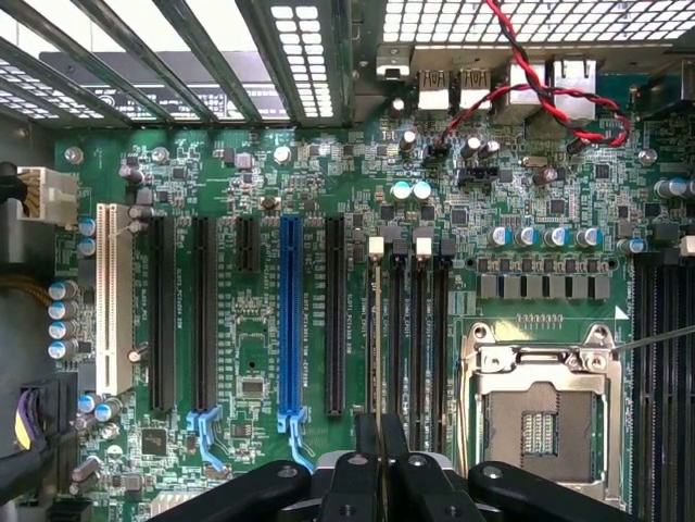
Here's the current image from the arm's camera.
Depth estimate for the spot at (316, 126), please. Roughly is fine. Roughly 0.20 m.
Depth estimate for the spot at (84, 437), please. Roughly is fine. Roughly 0.20 m.
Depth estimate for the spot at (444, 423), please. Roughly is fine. Roughly 0.20 m.
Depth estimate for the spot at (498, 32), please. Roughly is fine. Roughly 0.16 m.
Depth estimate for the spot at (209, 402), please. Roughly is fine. Roughly 0.20 m.
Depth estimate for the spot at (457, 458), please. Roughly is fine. Roughly 0.20 m.
